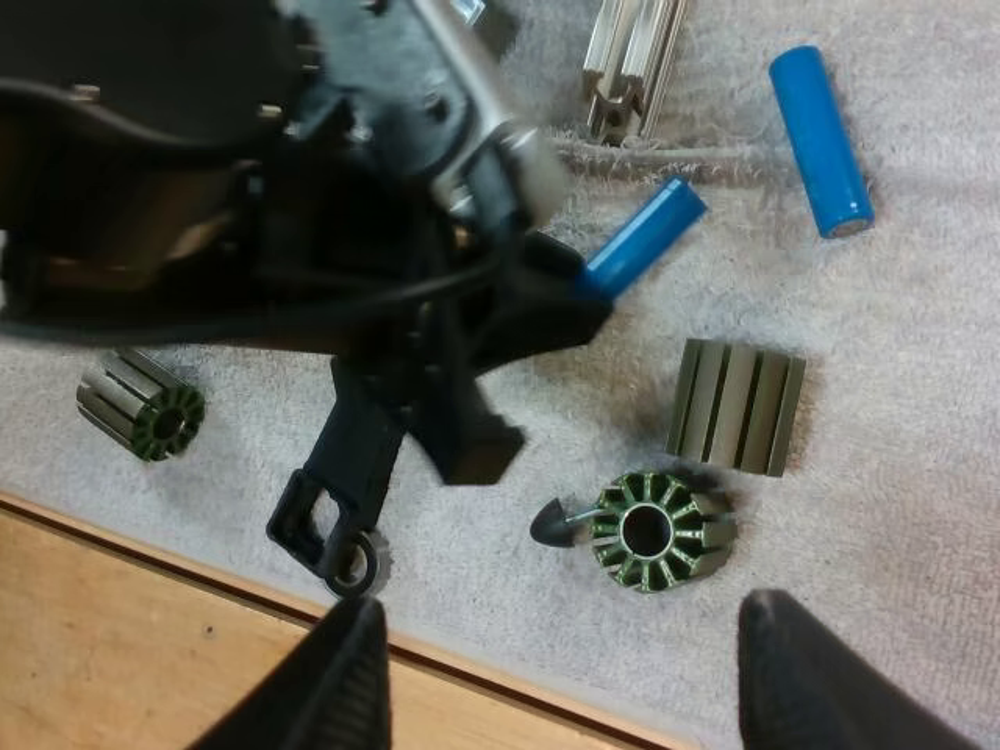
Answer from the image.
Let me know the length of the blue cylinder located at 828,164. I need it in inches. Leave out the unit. 2.6
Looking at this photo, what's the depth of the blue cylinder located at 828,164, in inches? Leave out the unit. 12.4
